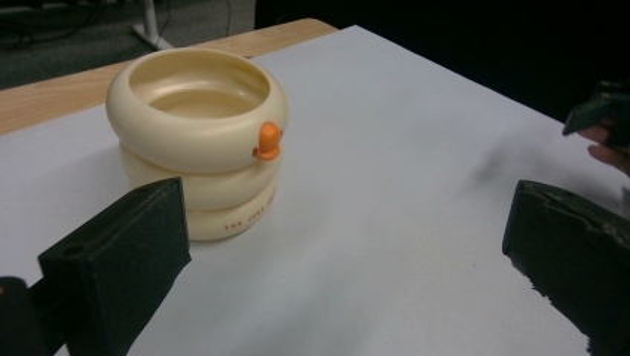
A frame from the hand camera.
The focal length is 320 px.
> How do the spot at column 48, row 63 and the spot at column 98, row 36 compare, which is closer to the camera?
spot at column 48, row 63
> Tell me the distance between the camera and the cup at pixel column 198, row 141. Report lengths in centimetres.
16.2
> what is distance of the spot at column 343, row 128 to the camera
Report lengths in centimetres.
36.1
> What depth would a depth sensor at the camera report for the spot at column 531, row 190? Report lengths in centimetres.
7.8
